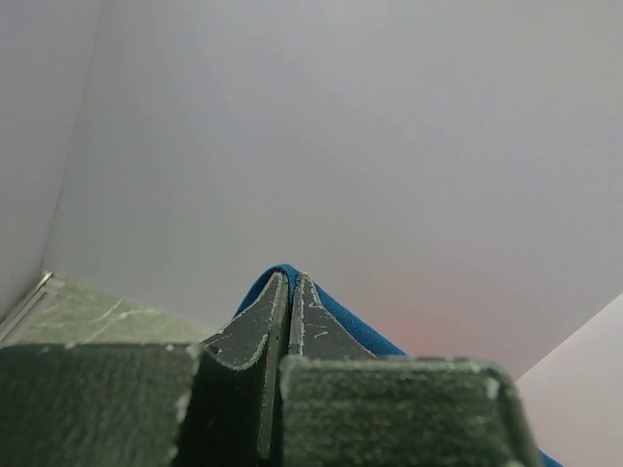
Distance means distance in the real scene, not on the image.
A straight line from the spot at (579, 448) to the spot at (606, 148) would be 65.1 cm long.
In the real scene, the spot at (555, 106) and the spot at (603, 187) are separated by 21.8 cm, point to point.
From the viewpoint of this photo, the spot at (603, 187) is 75.2 cm away.
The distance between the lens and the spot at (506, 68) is 63.4 cm.
